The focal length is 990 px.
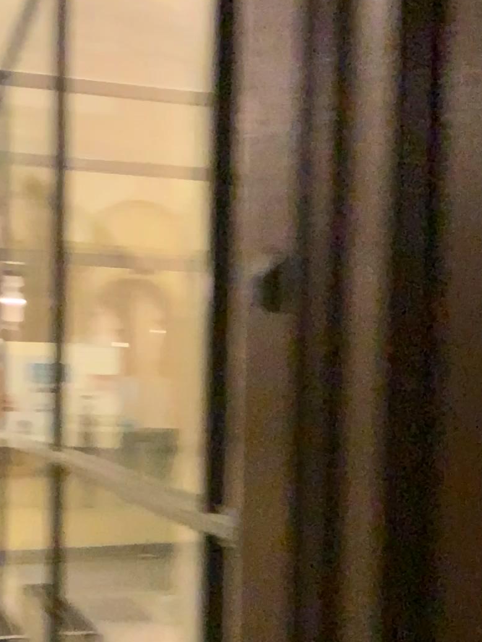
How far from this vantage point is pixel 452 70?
0.70m

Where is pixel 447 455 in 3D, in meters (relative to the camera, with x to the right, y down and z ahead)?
(0.14, 0.09, 0.67)

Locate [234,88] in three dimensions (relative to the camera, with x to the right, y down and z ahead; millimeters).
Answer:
(-7, -226, 997)

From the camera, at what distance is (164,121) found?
3438 millimetres

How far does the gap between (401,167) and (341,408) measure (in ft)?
0.64

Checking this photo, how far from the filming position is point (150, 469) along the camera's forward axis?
245 cm

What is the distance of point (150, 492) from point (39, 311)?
170 cm

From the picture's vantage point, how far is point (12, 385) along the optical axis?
398cm

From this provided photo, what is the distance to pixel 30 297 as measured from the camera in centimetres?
391

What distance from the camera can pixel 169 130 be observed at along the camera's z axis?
3.42 metres

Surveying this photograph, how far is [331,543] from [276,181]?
327 mm

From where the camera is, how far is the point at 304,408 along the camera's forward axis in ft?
2.79

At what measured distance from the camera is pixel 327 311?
82cm

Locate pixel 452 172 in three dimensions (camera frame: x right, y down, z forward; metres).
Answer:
(0.14, -0.10, 0.69)

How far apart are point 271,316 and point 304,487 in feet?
0.53

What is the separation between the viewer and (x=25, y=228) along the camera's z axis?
155 inches
